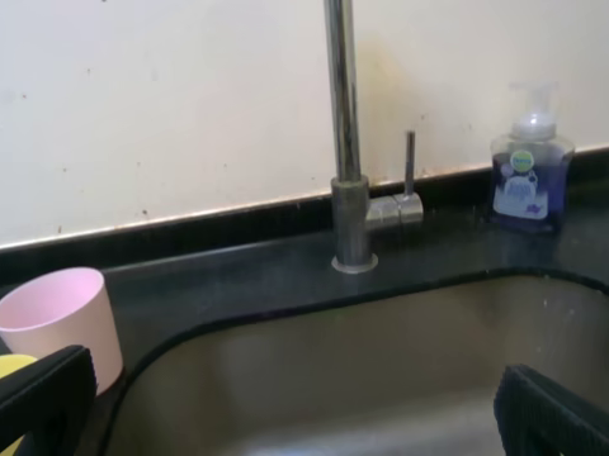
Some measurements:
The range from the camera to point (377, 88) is 19.2 in.
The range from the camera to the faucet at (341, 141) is 15.7 in.
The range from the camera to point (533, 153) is 18.2 in.
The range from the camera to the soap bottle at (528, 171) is 18.4 in.
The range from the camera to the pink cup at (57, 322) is 10.9 in.
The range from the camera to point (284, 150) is 19.5 in.
